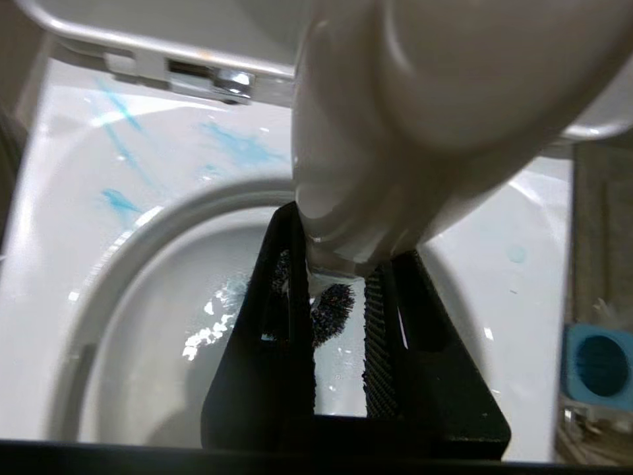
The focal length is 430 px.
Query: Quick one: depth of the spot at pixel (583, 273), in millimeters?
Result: 745 millimeters
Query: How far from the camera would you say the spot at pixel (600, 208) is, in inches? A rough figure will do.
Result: 31 inches
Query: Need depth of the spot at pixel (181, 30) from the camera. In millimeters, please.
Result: 247 millimeters
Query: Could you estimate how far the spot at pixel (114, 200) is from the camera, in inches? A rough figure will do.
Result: 11 inches
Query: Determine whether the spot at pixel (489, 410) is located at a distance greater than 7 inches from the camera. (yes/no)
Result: no
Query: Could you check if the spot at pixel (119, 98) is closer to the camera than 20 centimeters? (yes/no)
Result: no
